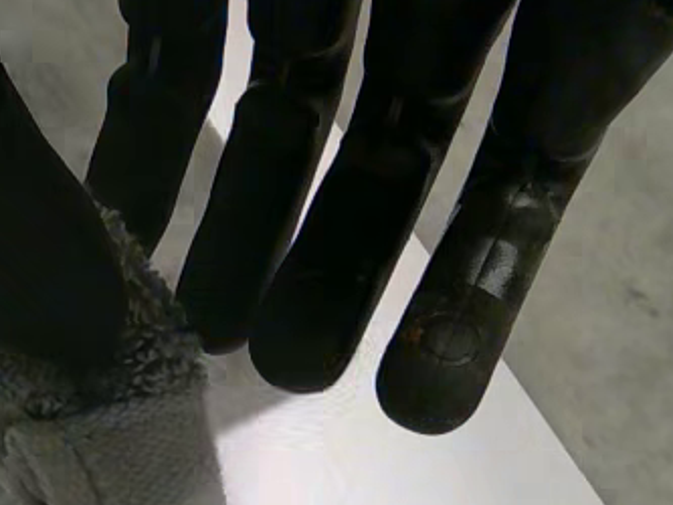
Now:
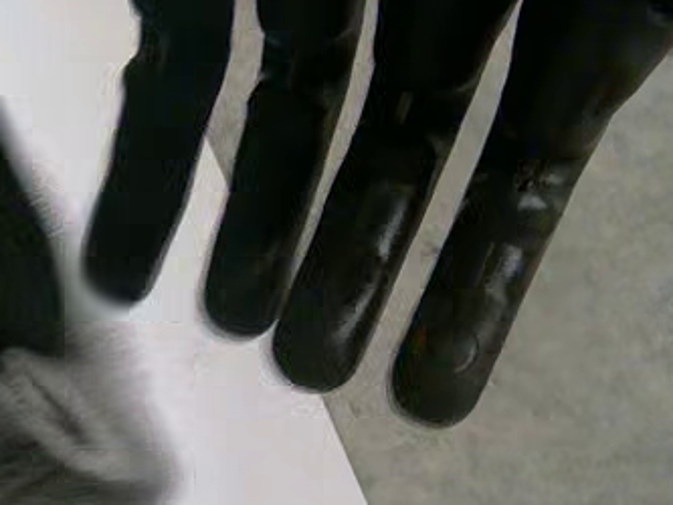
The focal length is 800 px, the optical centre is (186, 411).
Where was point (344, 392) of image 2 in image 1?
[575, 426]
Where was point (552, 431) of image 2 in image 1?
out of view
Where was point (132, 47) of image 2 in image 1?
hidden
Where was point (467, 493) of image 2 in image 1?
out of view
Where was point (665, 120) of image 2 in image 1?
out of view
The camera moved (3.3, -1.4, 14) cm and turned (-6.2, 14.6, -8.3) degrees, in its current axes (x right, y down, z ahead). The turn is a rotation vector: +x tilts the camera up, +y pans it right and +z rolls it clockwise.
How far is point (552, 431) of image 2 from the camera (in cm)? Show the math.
Same point in image 1: out of view, so can't triangulate
Depth by eye ≈ 52.2 cm
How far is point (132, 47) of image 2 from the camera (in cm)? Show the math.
Same point in image 1: hidden, so can't triangulate
Depth by eye ≈ 47.2 cm
